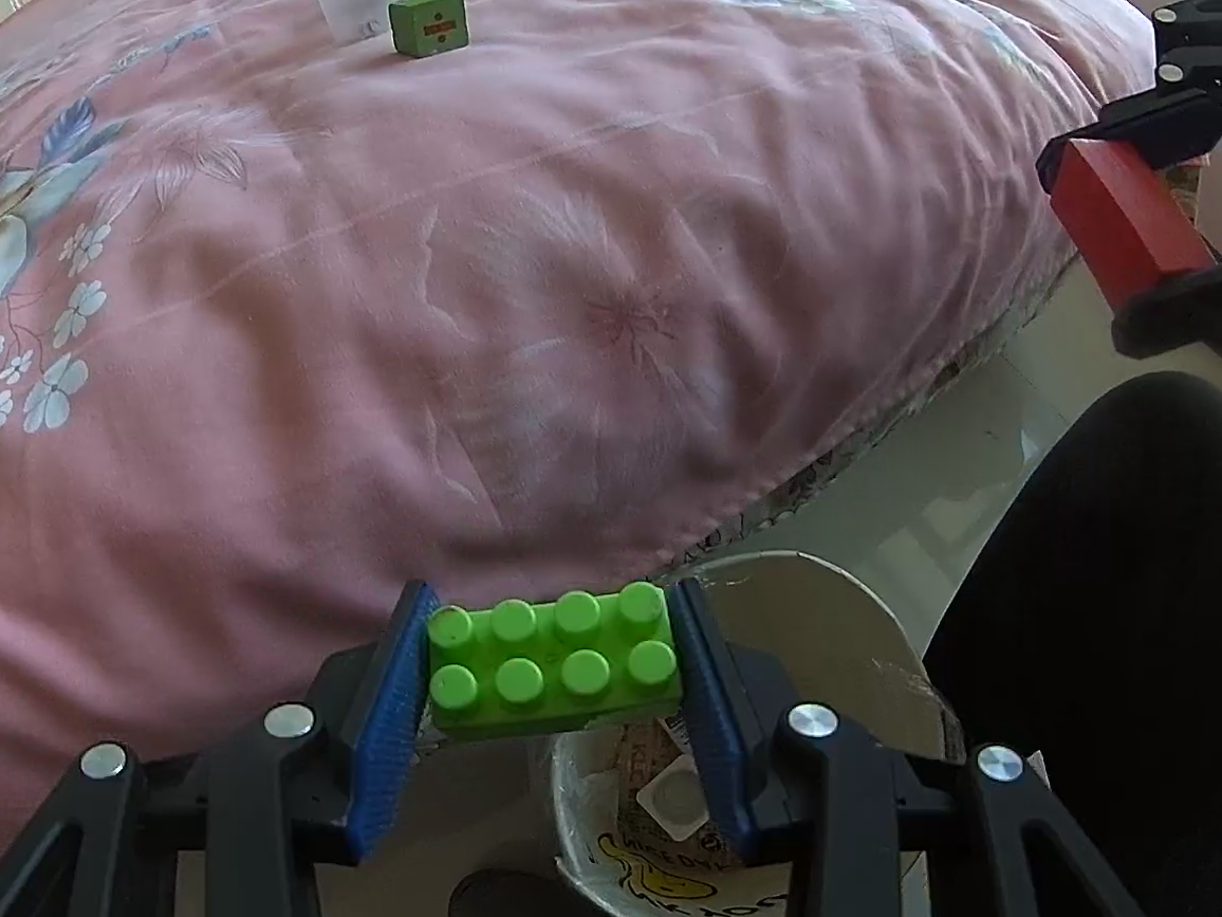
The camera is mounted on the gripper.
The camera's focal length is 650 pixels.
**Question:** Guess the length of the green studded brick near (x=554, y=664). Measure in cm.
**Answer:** 4.0 cm

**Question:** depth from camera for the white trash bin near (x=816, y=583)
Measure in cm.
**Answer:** 38.8 cm

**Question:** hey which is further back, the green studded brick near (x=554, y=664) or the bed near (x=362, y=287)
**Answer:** the bed

